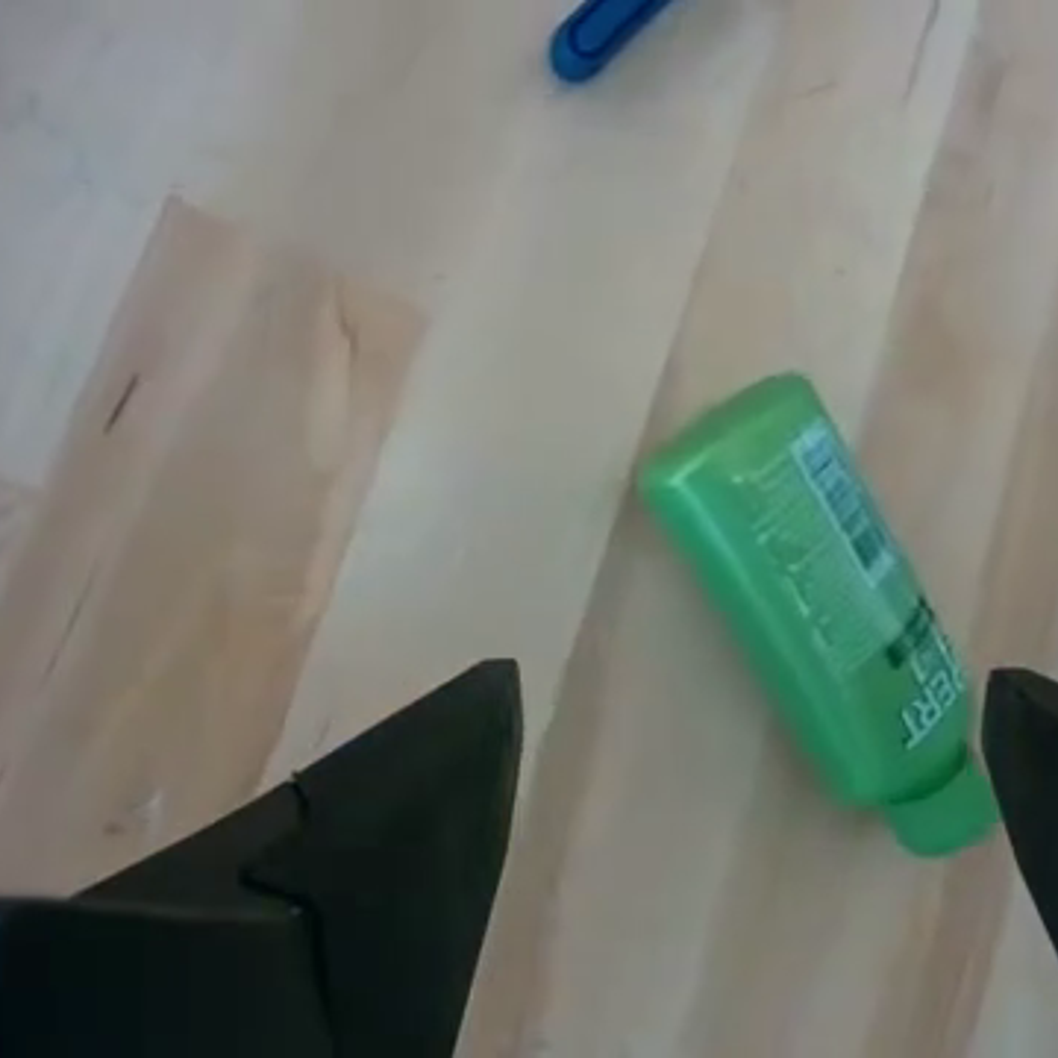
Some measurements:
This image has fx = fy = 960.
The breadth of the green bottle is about 3.5 cm.
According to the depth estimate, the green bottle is 16.7 cm from the camera.
